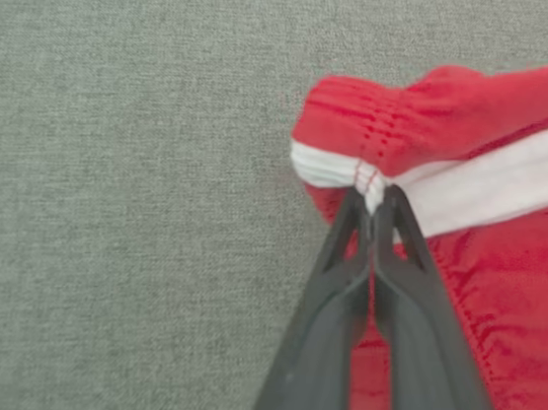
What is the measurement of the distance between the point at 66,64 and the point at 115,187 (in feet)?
0.16

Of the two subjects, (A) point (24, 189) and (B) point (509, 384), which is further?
(A) point (24, 189)

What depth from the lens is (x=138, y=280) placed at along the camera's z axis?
0.487 ft

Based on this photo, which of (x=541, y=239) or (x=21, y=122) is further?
(x=21, y=122)

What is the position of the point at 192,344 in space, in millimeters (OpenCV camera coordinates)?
(-22, 38, 143)

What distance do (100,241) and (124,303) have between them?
0.064 feet

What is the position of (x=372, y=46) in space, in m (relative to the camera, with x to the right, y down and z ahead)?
(0.037, -0.060, 0.175)

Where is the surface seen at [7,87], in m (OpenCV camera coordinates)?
(-0.085, -0.039, 0.168)

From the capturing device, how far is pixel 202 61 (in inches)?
6.77

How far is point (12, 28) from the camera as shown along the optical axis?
6.96 inches

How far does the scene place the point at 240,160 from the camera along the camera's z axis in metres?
0.16

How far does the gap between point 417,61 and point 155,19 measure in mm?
97

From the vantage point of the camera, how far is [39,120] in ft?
0.54

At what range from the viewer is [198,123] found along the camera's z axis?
0.16m

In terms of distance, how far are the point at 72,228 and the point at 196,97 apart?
2.16 inches

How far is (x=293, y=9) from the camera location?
18.1 centimetres

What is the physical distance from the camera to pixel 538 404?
0.439 feet

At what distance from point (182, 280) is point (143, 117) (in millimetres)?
55

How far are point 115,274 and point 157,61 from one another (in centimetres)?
7.3

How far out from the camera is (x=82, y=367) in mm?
142

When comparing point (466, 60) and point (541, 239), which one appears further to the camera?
point (466, 60)
